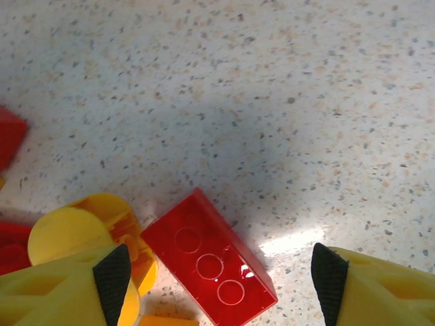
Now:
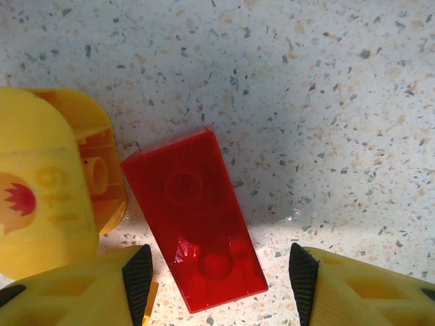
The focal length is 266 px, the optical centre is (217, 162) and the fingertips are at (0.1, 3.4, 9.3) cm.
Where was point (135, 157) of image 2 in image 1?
[150, 226]
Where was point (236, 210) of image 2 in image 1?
[233, 246]
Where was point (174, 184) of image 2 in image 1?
[180, 238]
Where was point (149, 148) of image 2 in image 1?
[159, 216]
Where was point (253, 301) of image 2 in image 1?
[283, 318]
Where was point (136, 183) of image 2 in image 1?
[154, 245]
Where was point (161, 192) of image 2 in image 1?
[173, 247]
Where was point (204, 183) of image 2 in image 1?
[201, 231]
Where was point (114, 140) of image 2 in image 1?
[135, 219]
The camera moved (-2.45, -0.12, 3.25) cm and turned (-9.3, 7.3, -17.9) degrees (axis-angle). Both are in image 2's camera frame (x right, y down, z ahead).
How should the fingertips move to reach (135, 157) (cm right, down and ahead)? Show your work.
Same point in image 1: (150, 226)
Lens distortion: small
Corrected for the turn = (150, 226) rotated by (9.3, -7.3, 17.9) degrees = (104, 155)
Disparity in x = 104 − 135 = -31 px
Pixels from centre = 104 − 217 = -113 px
Depth = (focal length × move right − pixels from centre × move ahead) / disparity = (266 × (-2.45) − (-113) × 3.25) / (-31) = (-651.7 − (-367.25)) / (-31) = -284.45 / (-31) = 9.2 cm
Right of the camera = (x − centre x) × depth / focal length = (135 − 217) × 9.2 / 266 = -2.8 cm
Down from the camera = (y − centre y) × depth / focal length = (157 − 162) × 9.2 / 266 = -0.2 cm
From the fingertips = (right, down, depth) − fingertips = (-2.8, -0.2, 9.2) − (0.1, 3.4, 9.3) = (-2.9, -3.6, -0.1) cm
Would closing now pinch that exact spot? no
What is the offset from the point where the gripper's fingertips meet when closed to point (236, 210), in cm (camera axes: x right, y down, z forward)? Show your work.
Same point in image 1: (233, 246)
Lens distortion: small
Corrected for the turn = (233, 246) rotated by (9.3, -7.3, 17.9) degrees = (180, 197)
Disparity in x = 180 − 236 = -56 px
Pixels from centre = 180 − 217 = -37 px
Depth = (focal length × move right − pixels from centre × move ahead) / disparity = (266 × (-2.45) − (-37) × 3.25) / (-56) = (-651.7 − (-120.25)) / (-56) = -531.45 / (-56) = 9.5 cm
Right of the camera = (x − centre x) × depth / focal length = (236 − 217) × 9.5 / 266 = 0.7 cm
Down from the camera = (y − centre y) × depth / focal length = (210 − 162) × 9.5 / 266 = 1.7 cm
From the fingertips = (right, down, depth) − fingertips = (0.7, 1.7, 9.5) − (0.1, 3.4, 9.3) = (0.6, -1.7, 0.2) cm
Would closing now pinch that exact spot? maybe
